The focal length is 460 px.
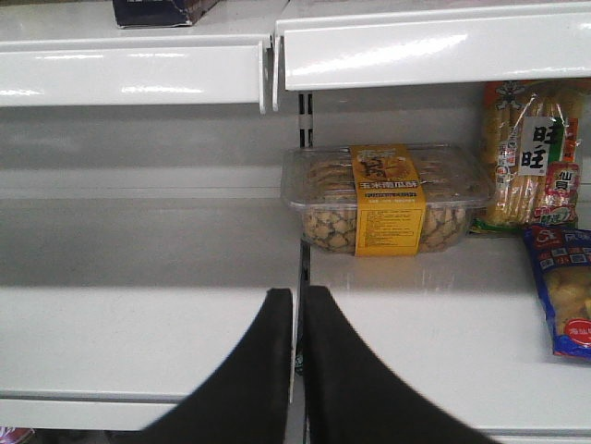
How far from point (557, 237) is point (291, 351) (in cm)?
51.6

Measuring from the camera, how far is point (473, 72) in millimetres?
218

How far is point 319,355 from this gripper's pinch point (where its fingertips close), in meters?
0.037

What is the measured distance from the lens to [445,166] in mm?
556

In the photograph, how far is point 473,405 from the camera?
38.0 centimetres

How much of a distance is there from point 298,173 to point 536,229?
0.290m

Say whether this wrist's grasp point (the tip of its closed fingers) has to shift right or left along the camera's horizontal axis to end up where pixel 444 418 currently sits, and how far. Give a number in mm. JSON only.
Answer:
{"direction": "right", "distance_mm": 21}

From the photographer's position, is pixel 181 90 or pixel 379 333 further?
pixel 379 333

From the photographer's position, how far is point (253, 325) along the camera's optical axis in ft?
0.312

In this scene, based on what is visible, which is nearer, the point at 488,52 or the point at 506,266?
the point at 488,52

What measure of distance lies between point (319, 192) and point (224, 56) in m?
0.296

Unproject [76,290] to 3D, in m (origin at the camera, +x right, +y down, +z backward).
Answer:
(-0.252, 0.096, -0.527)

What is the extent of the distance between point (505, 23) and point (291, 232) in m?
0.431

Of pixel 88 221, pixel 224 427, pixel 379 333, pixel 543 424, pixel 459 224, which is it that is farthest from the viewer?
pixel 88 221

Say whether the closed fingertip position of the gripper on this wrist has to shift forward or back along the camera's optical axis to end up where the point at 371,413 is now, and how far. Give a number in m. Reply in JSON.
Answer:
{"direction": "back", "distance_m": 0.056}

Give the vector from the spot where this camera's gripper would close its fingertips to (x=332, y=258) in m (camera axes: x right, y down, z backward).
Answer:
(0.045, 0.032, -0.433)

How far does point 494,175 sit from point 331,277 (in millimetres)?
234

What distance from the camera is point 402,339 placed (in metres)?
0.442

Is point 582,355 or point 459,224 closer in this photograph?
point 582,355

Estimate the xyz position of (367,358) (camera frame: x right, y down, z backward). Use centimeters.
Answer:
(1.3, 2.7, -8.3)

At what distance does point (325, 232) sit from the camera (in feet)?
1.778

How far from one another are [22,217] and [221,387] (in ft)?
2.339

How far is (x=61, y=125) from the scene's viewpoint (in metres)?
0.646

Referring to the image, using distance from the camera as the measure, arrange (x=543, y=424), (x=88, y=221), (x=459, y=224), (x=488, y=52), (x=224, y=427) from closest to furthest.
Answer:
(x=224, y=427) < (x=488, y=52) < (x=543, y=424) < (x=459, y=224) < (x=88, y=221)

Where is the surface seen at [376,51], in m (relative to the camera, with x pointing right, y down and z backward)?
(0.038, -0.074, -0.218)

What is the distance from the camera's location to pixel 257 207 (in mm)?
667

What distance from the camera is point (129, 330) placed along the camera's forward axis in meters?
0.470
